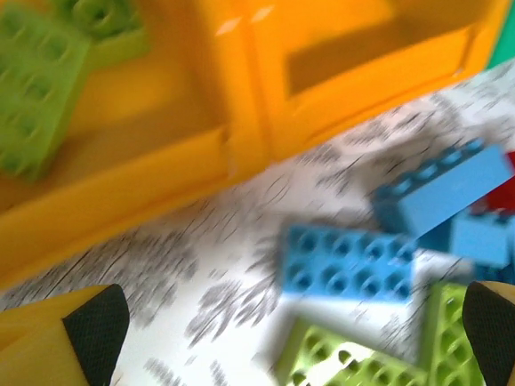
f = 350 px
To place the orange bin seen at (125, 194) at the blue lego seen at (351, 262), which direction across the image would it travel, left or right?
right
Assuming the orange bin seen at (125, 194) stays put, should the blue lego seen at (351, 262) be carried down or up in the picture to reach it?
up
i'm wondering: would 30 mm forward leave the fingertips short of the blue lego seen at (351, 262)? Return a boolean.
True
